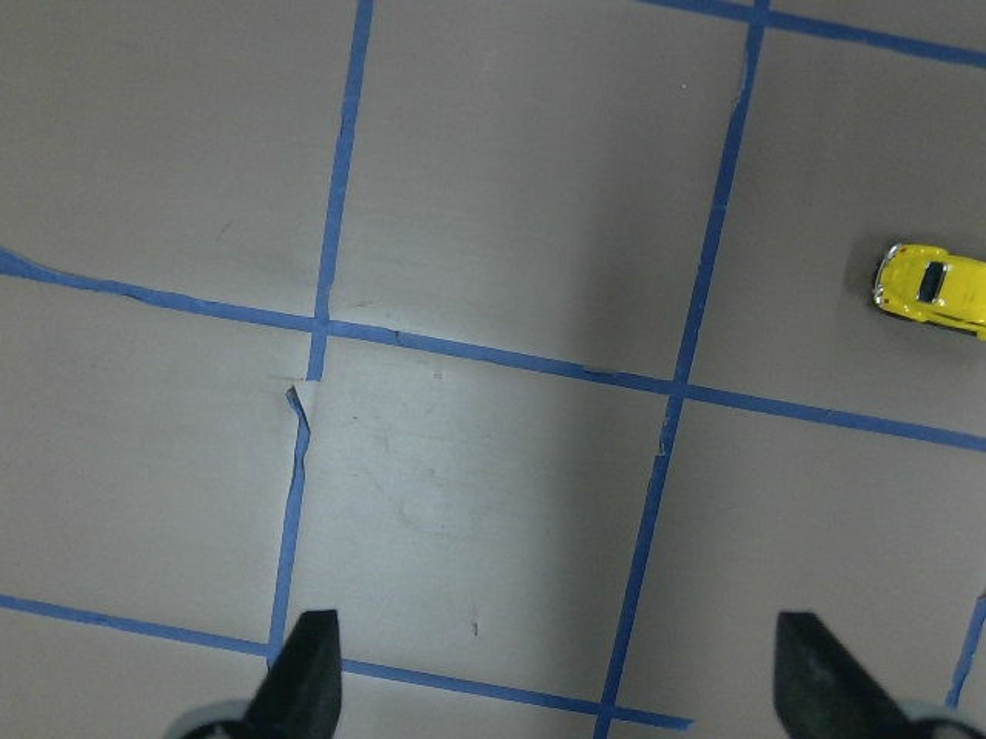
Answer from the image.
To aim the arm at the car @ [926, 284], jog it 24.7 centimeters right and 8.0 centimeters up.
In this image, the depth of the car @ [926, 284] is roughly 43.5 centimeters.
